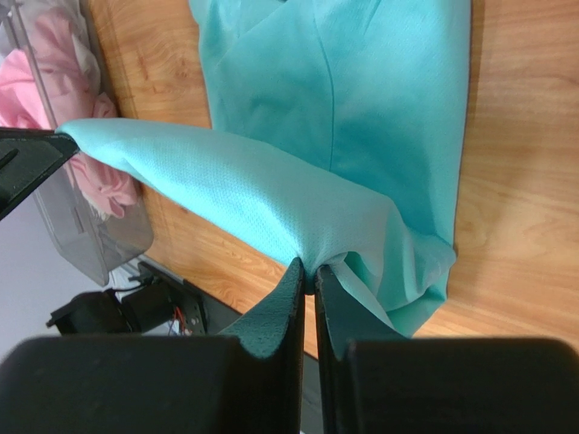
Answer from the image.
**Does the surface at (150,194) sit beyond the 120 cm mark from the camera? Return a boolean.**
False

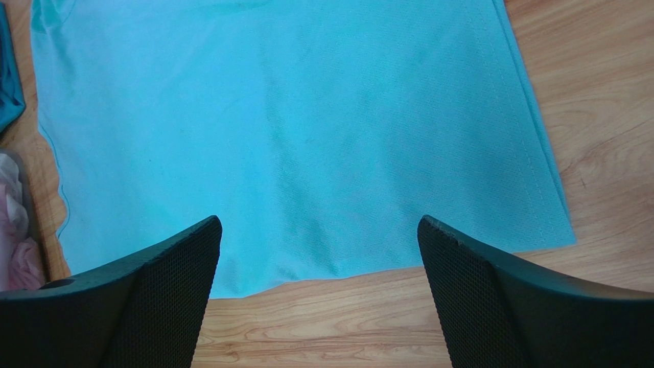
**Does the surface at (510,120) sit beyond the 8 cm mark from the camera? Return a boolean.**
True

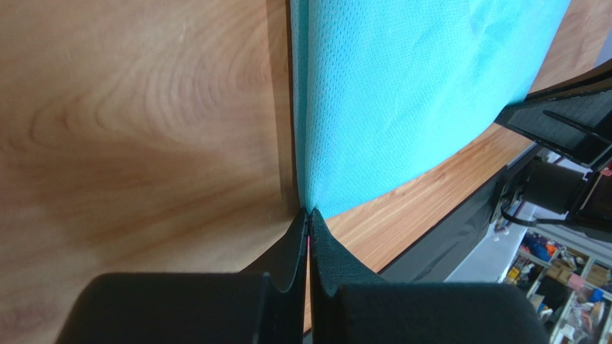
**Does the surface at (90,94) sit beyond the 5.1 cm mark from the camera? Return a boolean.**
True

